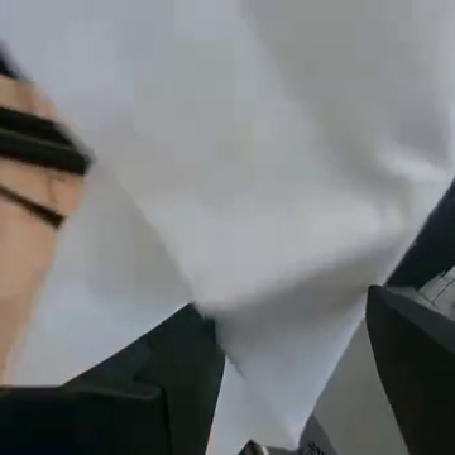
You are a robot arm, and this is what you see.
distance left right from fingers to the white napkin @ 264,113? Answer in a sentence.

It's 0.9cm to the left.

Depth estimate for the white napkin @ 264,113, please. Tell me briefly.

Around 9.9cm.

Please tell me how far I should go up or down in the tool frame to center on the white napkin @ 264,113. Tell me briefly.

4.7cm up in the wrist view.

